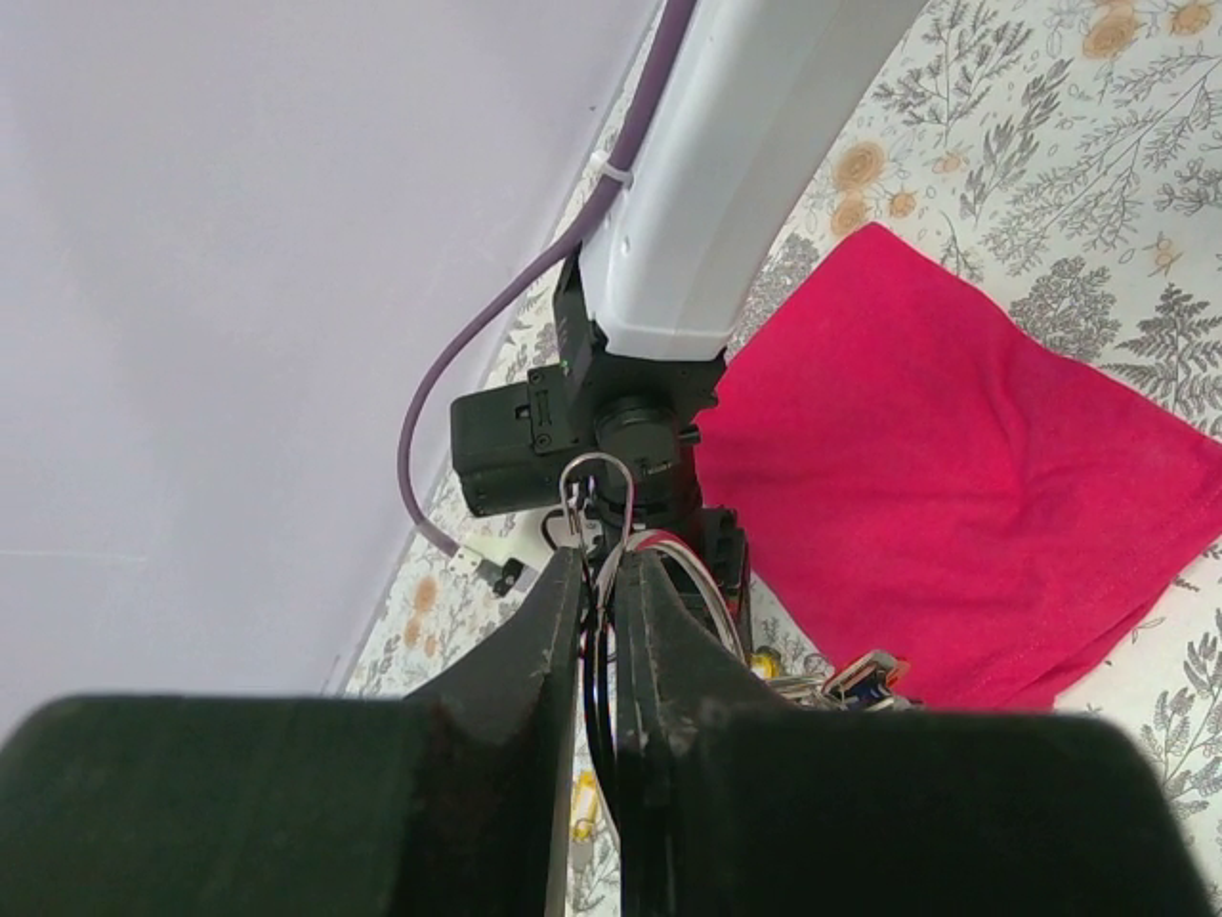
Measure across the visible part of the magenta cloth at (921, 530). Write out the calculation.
True size ≈ 21.1 cm
Endpoints: (836, 664), (1040, 346)
Size in pixels = √((1040 - 836)² + (664 - 346)²) = 378 px
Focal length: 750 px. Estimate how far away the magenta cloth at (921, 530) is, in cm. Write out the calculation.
Depth = focal length · true size / size in pixels = 750 · 21.1 / 378 = 41.9 cm
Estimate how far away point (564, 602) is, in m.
0.107
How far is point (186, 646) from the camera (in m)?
0.732
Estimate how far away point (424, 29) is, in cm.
67.0
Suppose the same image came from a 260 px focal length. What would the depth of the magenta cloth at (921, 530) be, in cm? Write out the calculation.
Depth = focal length · true size / size in pixels = 260 · 21.1 / 378 = 14.5 cm
